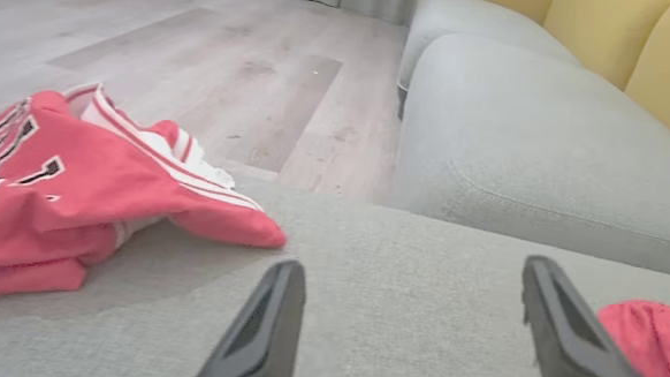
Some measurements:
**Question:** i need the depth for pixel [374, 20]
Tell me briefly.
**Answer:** 364cm.

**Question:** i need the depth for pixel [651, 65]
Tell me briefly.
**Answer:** 148cm.

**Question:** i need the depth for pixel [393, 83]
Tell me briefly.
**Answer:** 239cm.

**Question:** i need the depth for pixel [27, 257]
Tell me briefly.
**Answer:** 29cm.

